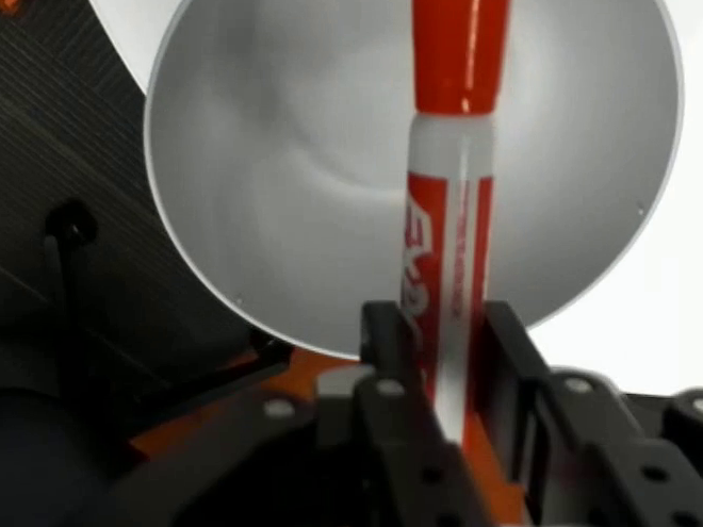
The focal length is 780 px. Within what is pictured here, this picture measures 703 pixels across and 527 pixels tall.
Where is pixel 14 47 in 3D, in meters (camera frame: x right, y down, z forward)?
(-0.443, -0.285, 0.999)

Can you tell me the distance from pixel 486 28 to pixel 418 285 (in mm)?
50

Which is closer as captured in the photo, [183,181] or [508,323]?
[508,323]

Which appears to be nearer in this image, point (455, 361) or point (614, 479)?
point (614, 479)

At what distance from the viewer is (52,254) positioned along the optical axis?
1.062m

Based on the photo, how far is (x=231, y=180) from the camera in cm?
29.3

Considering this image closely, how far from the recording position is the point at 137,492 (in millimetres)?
99

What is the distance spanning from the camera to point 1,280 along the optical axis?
119.5 centimetres

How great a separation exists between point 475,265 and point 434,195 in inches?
0.66

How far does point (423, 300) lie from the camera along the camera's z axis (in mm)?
157

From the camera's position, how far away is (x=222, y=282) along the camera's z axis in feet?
0.912

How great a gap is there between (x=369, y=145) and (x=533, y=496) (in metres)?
0.204

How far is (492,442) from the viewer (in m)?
0.159

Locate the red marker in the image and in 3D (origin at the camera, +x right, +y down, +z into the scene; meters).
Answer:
(454, 149), at (0.019, -0.021, 0.146)

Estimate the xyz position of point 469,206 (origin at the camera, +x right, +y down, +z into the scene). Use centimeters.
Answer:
(2.2, -1.1, 15.0)

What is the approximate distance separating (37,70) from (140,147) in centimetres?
16.6

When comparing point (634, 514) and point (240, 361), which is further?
point (240, 361)

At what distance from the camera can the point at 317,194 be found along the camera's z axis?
32.3cm
